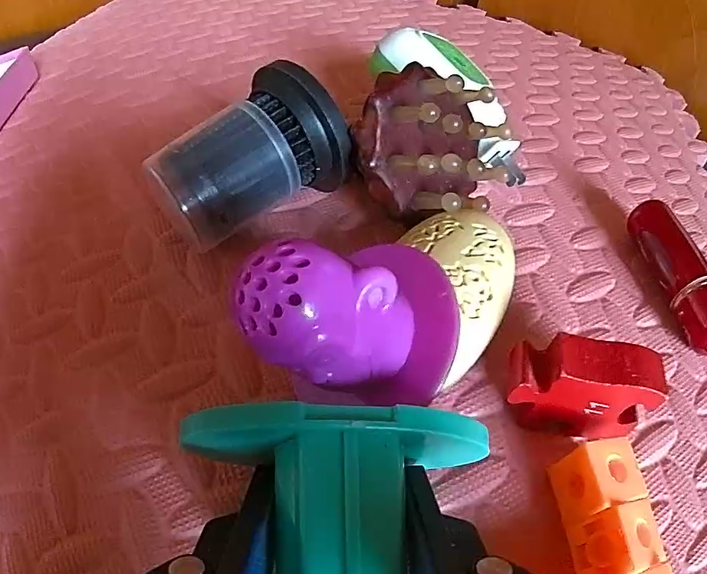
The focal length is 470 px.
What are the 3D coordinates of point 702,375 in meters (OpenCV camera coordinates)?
(0.143, 0.030, 0.151)

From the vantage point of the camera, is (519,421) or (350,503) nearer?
(350,503)

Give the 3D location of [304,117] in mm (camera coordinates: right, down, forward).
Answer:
(-16, -59, 155)

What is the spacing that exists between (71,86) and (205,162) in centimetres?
21.5

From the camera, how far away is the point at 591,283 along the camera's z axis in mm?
175

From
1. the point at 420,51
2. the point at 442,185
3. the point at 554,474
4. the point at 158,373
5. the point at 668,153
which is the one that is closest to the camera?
the point at 554,474

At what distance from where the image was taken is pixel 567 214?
201 mm

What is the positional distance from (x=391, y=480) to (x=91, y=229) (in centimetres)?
16.3

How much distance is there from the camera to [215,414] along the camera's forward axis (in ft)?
0.320

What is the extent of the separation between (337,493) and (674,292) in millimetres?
158

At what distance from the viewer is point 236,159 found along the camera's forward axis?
151 millimetres

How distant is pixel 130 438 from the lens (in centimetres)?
12.6

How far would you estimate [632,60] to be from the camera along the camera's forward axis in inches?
14.07

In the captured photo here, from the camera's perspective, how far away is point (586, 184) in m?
0.218

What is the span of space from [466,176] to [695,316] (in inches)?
4.19

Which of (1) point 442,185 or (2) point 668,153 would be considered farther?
(2) point 668,153

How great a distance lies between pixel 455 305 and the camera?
0.399 ft
